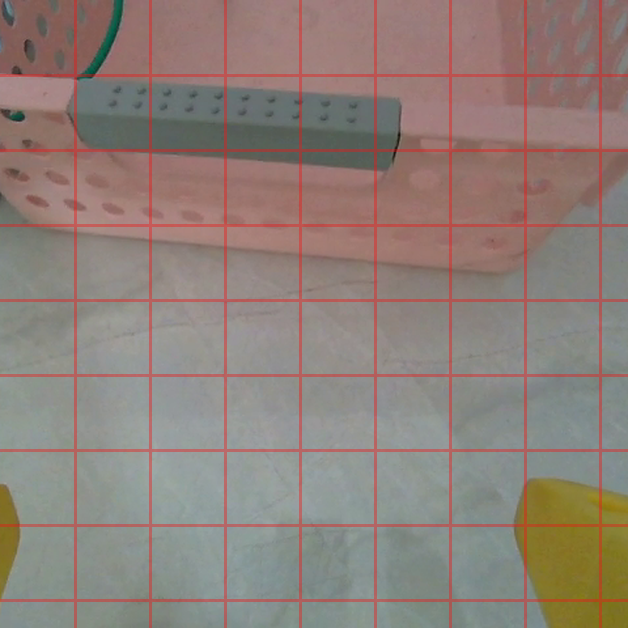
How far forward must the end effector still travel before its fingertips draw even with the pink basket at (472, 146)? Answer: 6.5 cm
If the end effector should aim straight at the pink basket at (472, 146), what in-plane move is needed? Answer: 5.2 cm to the right and 5.4 cm up
